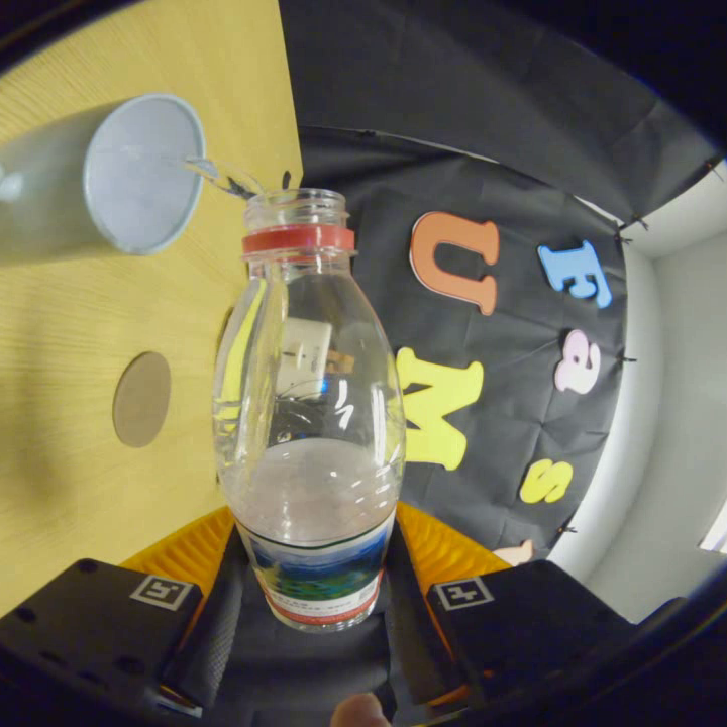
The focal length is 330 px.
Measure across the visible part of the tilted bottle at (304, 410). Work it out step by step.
Physical size ≈ 5.6 cm
Endpoints: (213, 414), (402, 406)
Apparent size = √((402 − 213)² + (414 − 406)²) = 189 px
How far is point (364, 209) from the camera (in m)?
0.83
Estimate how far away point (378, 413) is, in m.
0.09
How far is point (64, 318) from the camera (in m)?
0.20
